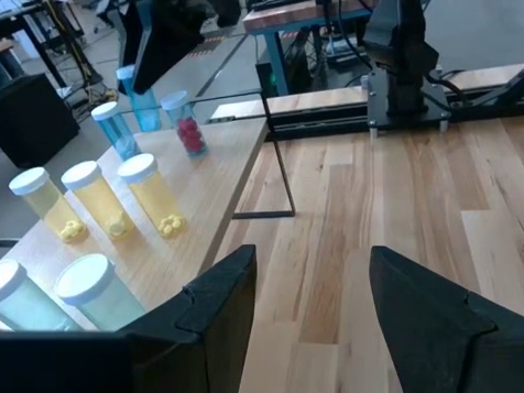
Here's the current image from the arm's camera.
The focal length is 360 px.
The span of the yellow medicine bottle at column 83, row 179 from edge to edge is twenty-four millimetres.
The overall length of the yellow medicine bottle at column 83, row 179 works out to sixty-three millimetres.
The white cap at column 32, row 179 sits two hundred sixty-six millimetres from the camera.
The real-world distance between the white cap at column 32, row 179 and the yellow medicine bottle at column 83, row 179 is approximately fifty-two millimetres.
